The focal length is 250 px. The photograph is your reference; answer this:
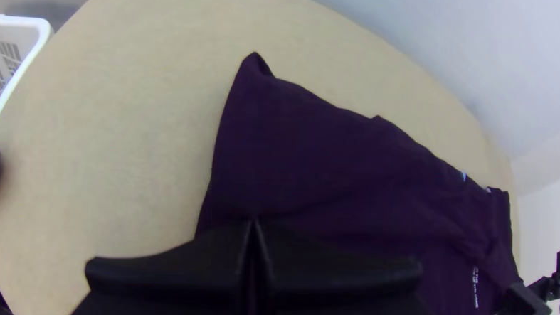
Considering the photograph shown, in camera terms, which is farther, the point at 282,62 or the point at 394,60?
the point at 394,60

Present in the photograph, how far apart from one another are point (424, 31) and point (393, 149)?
35.5 cm

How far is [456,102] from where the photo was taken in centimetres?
46.6

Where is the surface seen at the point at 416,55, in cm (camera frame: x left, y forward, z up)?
(-30.8, 44.9, 22.3)

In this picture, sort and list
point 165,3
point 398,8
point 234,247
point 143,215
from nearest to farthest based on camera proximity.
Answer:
1. point 234,247
2. point 143,215
3. point 165,3
4. point 398,8

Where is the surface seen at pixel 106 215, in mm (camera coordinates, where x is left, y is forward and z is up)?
(121, 137, -42)

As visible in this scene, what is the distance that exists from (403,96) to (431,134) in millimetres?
77

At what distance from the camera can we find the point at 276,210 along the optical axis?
16.7 cm

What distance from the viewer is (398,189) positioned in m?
0.218

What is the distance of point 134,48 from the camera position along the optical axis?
0.631ft

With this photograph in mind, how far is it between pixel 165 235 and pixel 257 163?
0.083 meters

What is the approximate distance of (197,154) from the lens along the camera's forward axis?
183 millimetres

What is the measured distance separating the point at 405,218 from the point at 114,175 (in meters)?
0.255

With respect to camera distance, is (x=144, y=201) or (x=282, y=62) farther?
(x=282, y=62)

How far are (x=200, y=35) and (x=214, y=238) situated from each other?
9.10 inches

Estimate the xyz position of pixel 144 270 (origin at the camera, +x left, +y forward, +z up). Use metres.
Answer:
(0.025, 0.038, -0.022)

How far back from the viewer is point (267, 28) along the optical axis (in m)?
0.275

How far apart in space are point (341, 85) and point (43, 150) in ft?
1.041

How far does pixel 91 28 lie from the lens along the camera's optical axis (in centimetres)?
18.0

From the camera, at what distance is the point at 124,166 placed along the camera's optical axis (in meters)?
0.155

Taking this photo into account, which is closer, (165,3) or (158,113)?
(158,113)

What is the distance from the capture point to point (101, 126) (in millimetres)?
156

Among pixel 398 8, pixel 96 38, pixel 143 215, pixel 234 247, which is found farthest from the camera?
pixel 398 8
